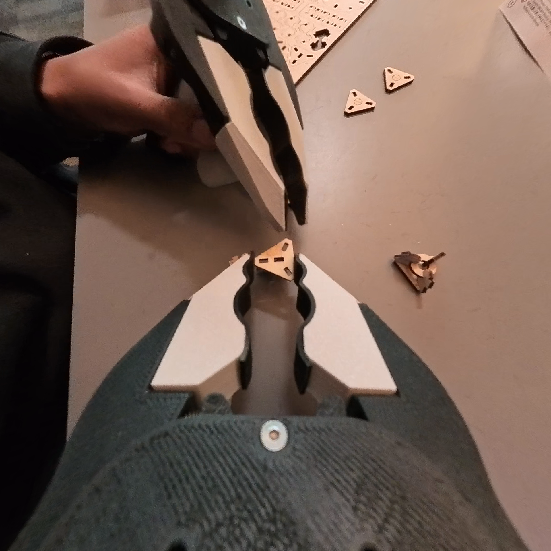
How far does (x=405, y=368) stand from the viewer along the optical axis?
0.068 metres

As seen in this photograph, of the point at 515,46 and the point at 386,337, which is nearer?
the point at 386,337

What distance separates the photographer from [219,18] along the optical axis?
4.66 inches

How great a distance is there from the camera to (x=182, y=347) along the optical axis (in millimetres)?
74

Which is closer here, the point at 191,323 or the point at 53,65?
the point at 191,323

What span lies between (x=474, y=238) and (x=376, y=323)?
0.157 metres

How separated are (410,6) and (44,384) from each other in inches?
19.36

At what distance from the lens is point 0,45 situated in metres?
0.166

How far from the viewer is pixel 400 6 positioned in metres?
0.253

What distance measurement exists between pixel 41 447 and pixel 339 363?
222mm

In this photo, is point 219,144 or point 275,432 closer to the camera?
point 275,432

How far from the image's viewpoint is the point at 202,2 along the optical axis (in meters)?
0.111

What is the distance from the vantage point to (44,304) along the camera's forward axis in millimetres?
174

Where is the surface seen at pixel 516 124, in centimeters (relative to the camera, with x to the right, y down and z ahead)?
(21.2, -13.2, 20.3)

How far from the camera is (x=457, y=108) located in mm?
212

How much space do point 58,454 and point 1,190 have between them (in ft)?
0.667

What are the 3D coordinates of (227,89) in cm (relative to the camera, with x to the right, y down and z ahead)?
(-2.5, -9.6, 11.9)

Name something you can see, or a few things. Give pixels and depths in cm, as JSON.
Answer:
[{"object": "triangular wooden plate", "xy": [275, 262], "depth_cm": 15.5}]
